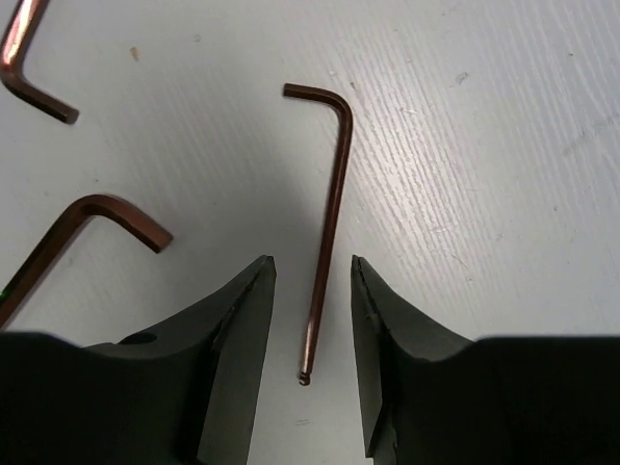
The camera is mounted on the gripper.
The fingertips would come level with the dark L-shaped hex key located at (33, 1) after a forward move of 0.110 metres.
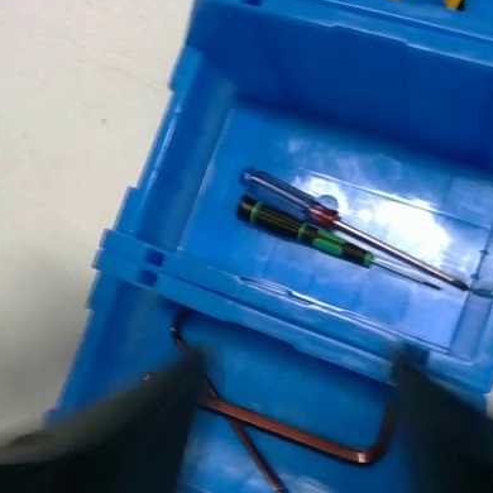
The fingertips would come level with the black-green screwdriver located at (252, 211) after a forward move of 0.177 metres.
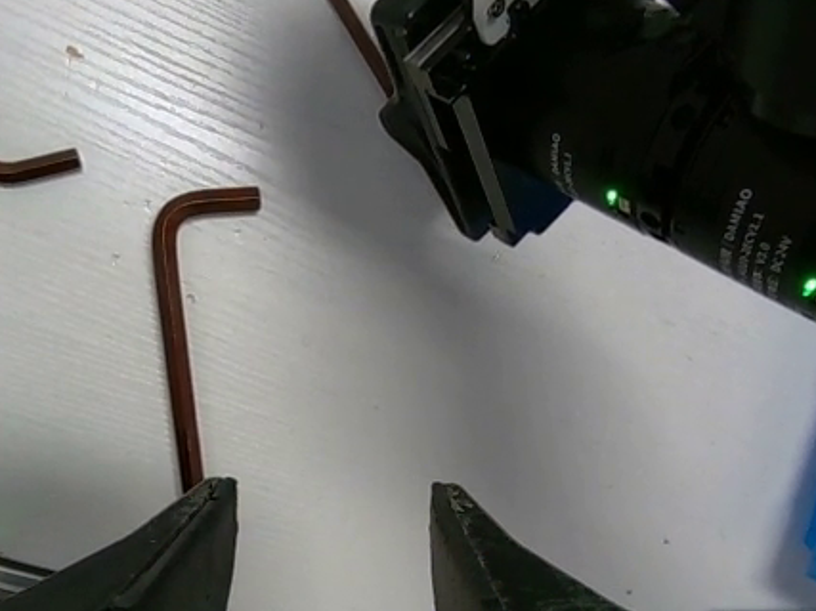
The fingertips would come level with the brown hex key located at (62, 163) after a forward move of 0.181 metres.
